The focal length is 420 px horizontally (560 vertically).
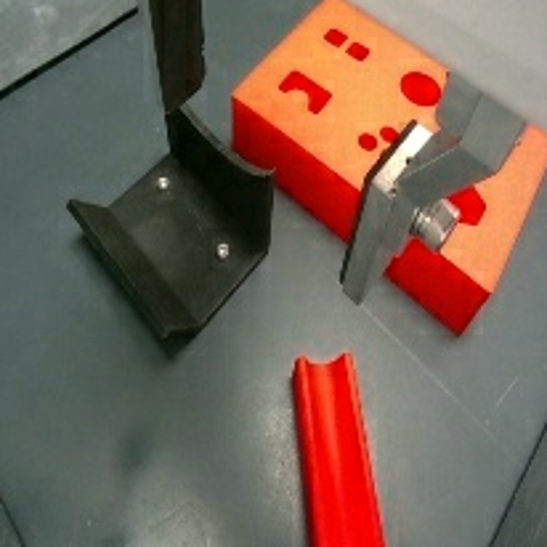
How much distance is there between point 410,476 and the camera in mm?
282

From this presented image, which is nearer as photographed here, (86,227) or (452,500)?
(452,500)

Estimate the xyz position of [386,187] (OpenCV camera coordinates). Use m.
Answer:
(0.031, -0.018, 0.115)

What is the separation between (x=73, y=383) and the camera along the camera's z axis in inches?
11.30

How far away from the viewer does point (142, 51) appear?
1.443 ft

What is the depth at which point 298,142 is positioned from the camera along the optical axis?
329mm

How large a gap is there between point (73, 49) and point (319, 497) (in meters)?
0.416

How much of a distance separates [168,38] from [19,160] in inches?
11.03

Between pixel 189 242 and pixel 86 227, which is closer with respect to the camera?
pixel 86 227

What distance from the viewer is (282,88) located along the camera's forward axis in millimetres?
363

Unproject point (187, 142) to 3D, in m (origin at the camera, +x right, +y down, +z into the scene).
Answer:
(-0.073, -0.083, 0.340)

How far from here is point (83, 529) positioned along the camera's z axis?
9.89 inches

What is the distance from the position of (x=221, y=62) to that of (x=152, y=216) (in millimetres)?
174

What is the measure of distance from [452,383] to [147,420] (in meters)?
0.218

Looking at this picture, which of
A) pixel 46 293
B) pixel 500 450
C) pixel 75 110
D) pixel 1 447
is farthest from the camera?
pixel 75 110

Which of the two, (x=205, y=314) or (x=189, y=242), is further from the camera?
(x=189, y=242)

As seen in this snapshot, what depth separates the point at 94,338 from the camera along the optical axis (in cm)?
30.2

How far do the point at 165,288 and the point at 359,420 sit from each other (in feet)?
0.509

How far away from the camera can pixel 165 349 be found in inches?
11.96

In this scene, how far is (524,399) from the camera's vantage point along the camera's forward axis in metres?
0.310

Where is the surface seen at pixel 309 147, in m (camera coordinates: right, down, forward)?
(0.028, -0.075, 0.328)

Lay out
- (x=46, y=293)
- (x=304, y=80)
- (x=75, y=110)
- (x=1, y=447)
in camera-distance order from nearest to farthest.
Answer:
(x=1, y=447) < (x=46, y=293) < (x=304, y=80) < (x=75, y=110)

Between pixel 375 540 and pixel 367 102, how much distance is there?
0.819 feet
